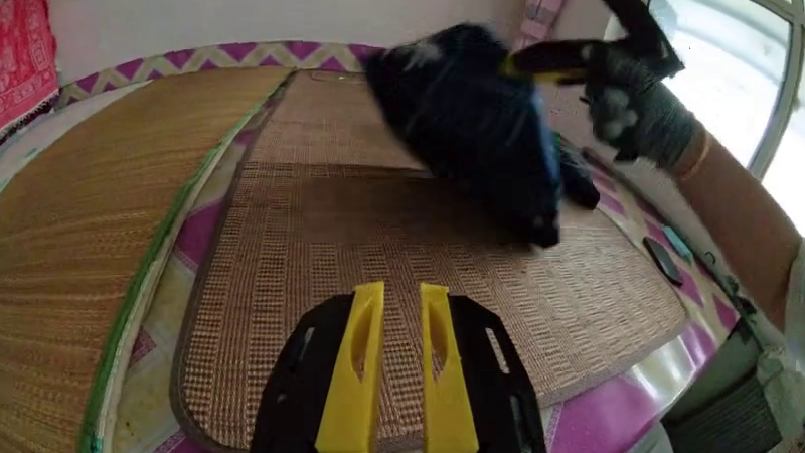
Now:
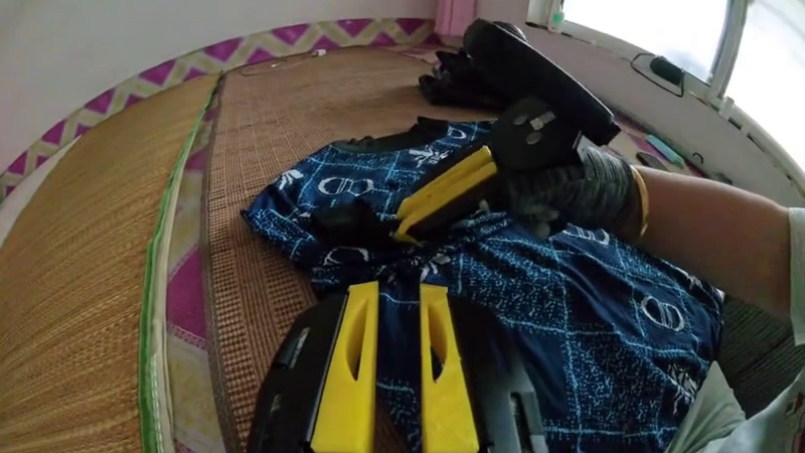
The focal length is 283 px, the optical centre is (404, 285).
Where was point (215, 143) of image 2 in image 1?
[266, 127]
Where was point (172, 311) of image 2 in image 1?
[181, 239]
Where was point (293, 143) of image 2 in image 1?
[327, 147]
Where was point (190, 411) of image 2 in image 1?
[164, 310]
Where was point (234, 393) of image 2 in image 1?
[203, 305]
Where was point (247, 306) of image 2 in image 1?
[240, 250]
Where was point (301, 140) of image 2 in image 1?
[335, 146]
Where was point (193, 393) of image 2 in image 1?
[173, 299]
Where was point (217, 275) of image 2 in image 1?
[228, 222]
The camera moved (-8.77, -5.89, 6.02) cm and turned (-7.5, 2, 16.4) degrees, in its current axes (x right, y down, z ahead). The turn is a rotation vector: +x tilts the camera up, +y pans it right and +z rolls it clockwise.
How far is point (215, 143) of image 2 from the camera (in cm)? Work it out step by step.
Match in image 1: (266, 127)
Lens distortion: too large to triangulate
Depth by eye ≈ 65.9 cm
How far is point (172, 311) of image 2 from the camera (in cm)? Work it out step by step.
Match in image 1: (181, 239)
Lens distortion: too large to triangulate
Depth by eye ≈ 35.2 cm
